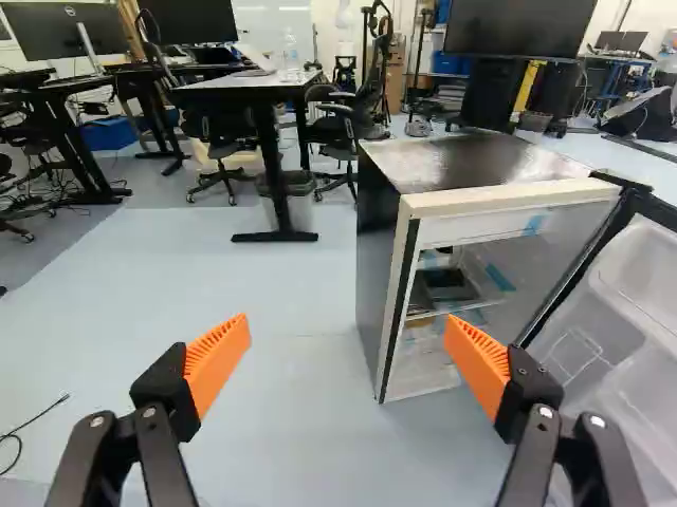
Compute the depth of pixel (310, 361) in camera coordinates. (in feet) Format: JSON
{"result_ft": 3.4}
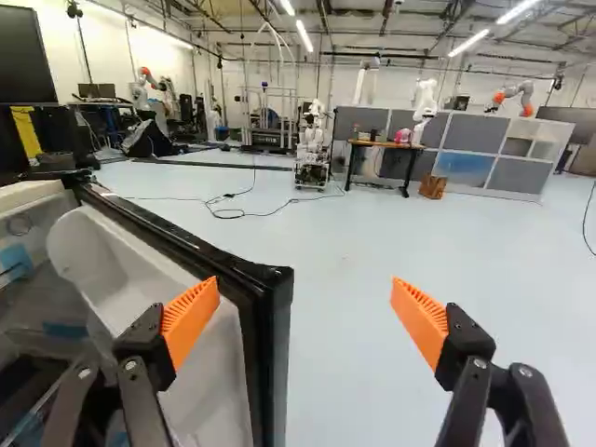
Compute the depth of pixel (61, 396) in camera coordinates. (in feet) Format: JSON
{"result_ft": 0.3}
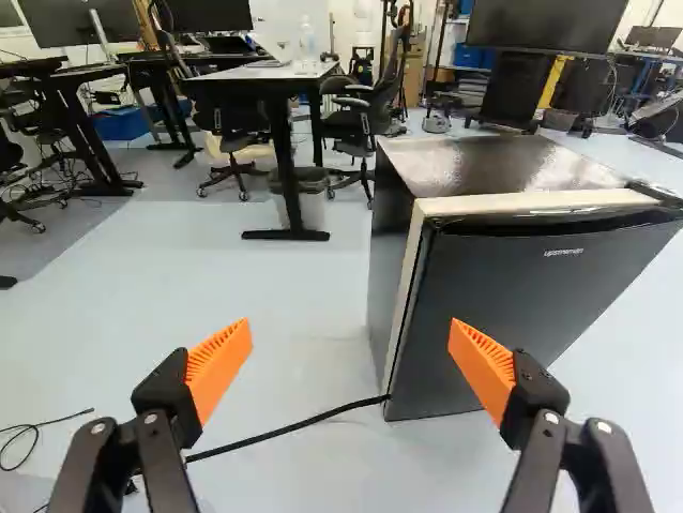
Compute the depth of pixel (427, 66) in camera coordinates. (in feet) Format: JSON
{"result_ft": 14.5}
